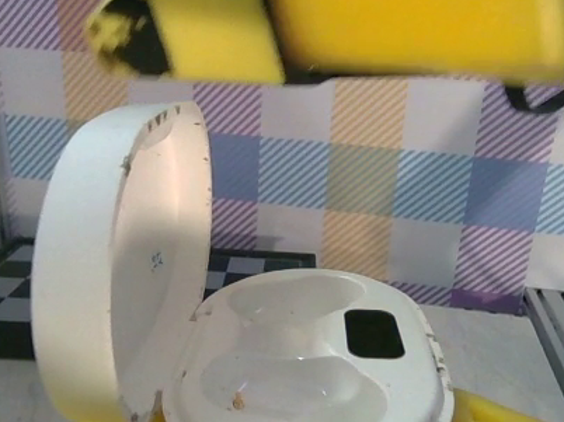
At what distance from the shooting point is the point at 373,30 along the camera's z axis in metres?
0.072

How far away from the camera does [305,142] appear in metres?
0.690

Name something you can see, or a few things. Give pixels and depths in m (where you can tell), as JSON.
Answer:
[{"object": "lid", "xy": [124, 264]}, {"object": "charging case", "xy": [306, 417], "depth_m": 0.062}]

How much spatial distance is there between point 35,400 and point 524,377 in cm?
43.5

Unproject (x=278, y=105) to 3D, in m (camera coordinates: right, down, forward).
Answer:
(-0.004, -0.130, 0.683)

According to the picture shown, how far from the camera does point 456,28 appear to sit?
0.230 feet

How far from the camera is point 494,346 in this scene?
558 mm

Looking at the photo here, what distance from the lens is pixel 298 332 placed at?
0.074 metres

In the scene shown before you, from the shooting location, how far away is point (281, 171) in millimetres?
708

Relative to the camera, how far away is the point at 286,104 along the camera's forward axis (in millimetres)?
680

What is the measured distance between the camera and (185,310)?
0.099 metres

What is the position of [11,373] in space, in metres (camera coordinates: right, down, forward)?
(-0.236, 0.142, 0.487)

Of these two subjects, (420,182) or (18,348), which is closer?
(18,348)

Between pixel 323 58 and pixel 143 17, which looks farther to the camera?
pixel 143 17

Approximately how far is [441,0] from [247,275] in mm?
540

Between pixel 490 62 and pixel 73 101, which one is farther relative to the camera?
pixel 73 101

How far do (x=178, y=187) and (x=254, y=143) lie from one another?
61.3 centimetres

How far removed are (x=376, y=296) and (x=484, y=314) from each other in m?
0.595
